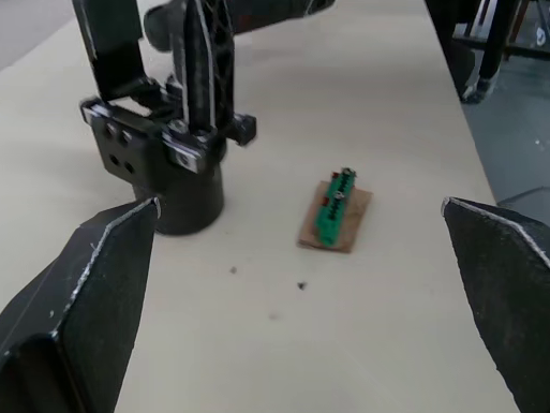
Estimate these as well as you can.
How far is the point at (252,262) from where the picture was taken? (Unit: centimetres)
Roughly 20.6 cm from the viewpoint.
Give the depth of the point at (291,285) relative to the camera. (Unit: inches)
7.7 in.
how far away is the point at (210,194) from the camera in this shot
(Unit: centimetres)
Somewhere near 21.3 cm.
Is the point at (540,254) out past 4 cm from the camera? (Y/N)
Y.
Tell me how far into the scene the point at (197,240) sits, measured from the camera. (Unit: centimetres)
I'd estimate 21.6 cm.
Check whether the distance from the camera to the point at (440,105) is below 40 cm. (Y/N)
Y.
